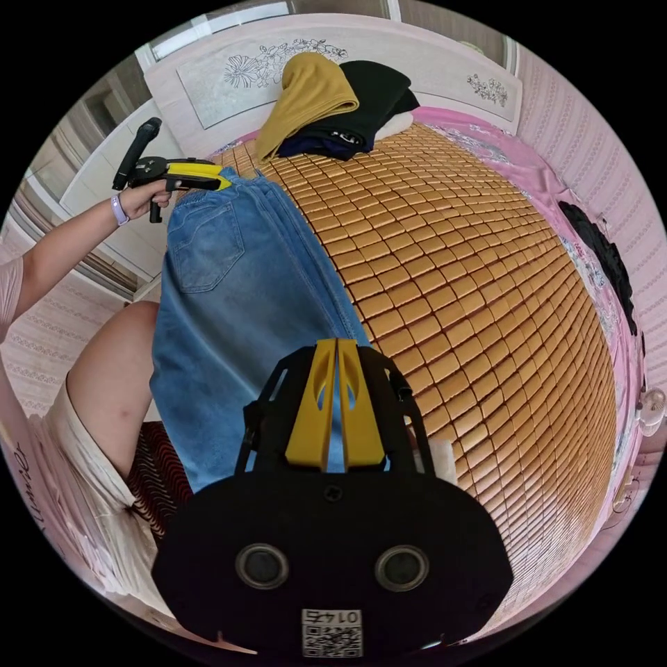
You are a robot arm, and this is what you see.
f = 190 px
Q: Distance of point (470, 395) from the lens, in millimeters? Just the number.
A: 210
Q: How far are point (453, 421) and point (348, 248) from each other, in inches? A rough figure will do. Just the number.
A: 11
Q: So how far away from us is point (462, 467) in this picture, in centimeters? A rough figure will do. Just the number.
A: 19
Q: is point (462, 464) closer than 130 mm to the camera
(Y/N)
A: N.
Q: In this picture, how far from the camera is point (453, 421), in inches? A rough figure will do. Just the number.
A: 8
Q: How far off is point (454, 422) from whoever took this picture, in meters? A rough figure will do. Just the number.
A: 0.20
